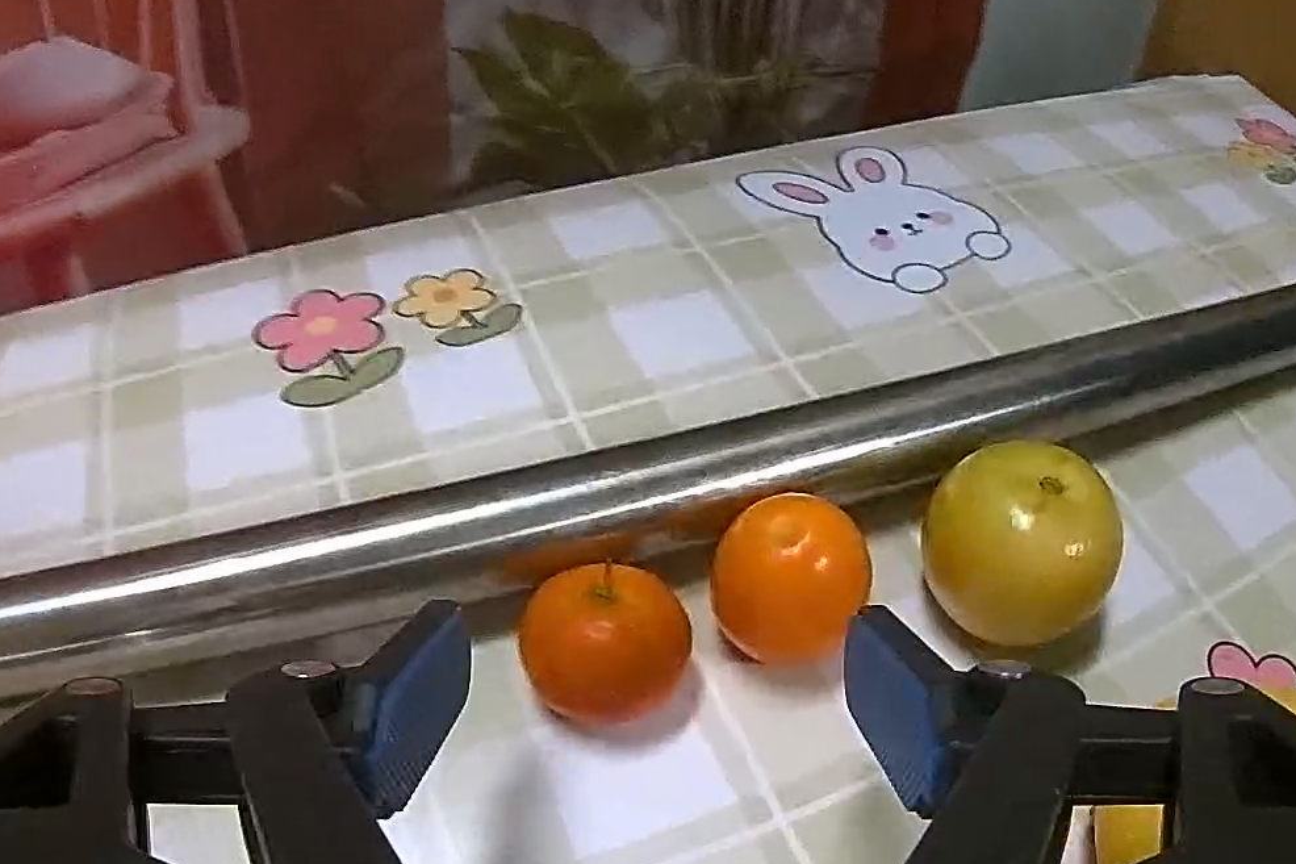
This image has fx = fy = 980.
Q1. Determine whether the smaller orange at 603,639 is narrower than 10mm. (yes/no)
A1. No

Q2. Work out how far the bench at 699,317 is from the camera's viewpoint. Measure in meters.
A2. Maybe 0.288m.

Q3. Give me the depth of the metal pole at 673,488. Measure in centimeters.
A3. Estimated at 20.8cm.

